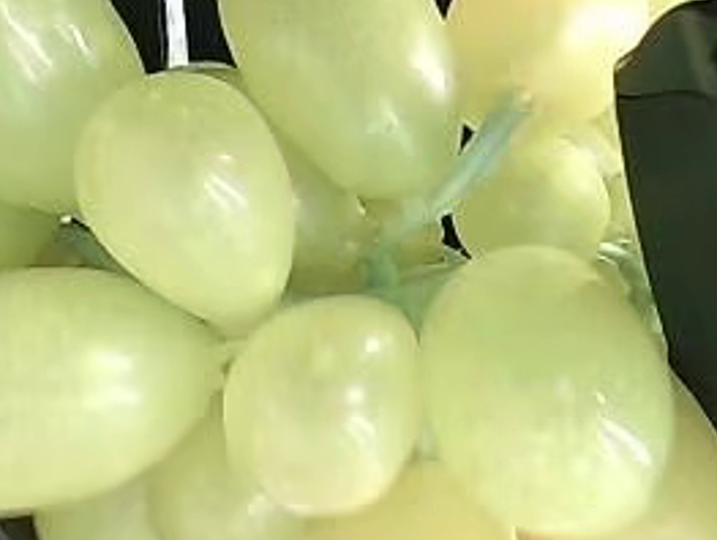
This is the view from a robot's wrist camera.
- how far away is point [538, 396] from the camera in this shot
Give it in cm. A rough figure will do. Number only.
= 9
- Camera-to-point [399, 34] range? Give it in cm. A rough figure will do. Number only.
= 9
- What's the spatial distance between point [508, 353] and point [576, 1]? Give it in cm. A rough figure will do. Number only.
= 4
- i need the depth for point [508, 353]
Give it in cm. A rough figure will do. Number only.
= 9
